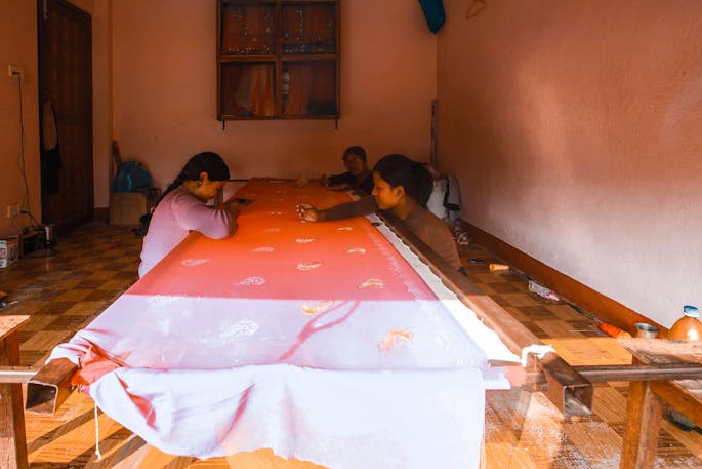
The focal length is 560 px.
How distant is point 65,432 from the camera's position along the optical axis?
191cm

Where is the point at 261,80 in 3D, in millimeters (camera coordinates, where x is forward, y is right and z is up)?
(6290, -1000, 1725)

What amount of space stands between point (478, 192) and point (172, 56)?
3.81 metres

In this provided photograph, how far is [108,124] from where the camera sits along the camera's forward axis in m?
6.33

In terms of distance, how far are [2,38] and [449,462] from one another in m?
4.85

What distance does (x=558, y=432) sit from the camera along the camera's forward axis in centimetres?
195

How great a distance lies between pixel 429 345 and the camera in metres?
1.11

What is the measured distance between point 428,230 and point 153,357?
164cm

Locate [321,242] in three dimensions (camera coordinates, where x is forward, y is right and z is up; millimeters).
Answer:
(2034, -107, -29)

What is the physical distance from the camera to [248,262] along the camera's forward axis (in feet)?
5.62

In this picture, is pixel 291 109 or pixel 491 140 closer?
pixel 491 140

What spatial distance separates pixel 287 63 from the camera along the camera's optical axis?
6.33 m

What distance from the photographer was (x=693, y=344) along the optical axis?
1258 mm

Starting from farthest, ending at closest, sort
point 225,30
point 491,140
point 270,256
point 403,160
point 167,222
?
point 225,30
point 491,140
point 403,160
point 167,222
point 270,256

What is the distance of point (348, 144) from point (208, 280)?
530 centimetres

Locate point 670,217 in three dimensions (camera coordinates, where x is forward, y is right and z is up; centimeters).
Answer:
(260, 148, 8)

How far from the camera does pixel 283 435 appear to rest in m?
0.94

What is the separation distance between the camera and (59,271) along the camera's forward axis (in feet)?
13.5

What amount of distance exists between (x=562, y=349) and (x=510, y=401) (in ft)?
2.03

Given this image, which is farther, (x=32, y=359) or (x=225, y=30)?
(x=225, y=30)

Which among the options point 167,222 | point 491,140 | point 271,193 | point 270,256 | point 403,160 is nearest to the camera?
point 270,256

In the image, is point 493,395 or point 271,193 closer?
point 493,395

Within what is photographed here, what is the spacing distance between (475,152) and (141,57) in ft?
12.9
